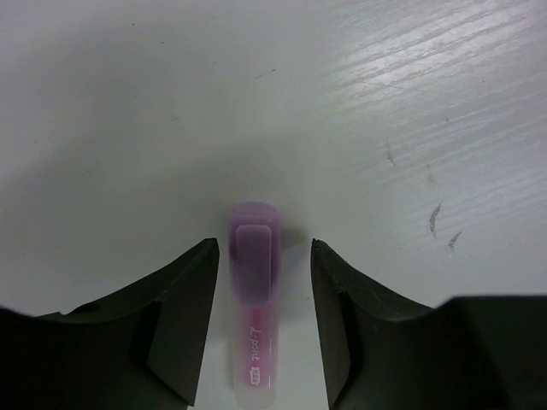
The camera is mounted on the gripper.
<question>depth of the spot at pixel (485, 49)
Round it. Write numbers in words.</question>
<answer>Thirteen centimetres.</answer>
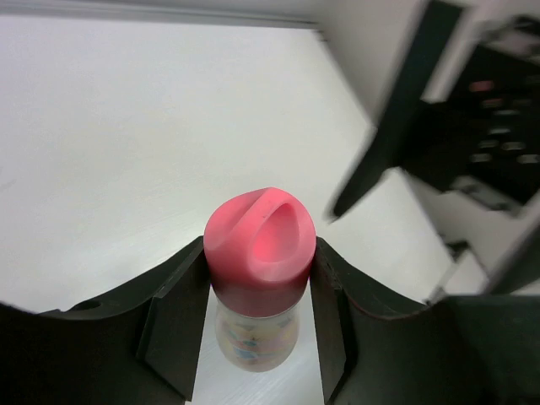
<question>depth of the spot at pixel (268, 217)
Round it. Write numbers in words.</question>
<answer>Eleven centimetres.</answer>
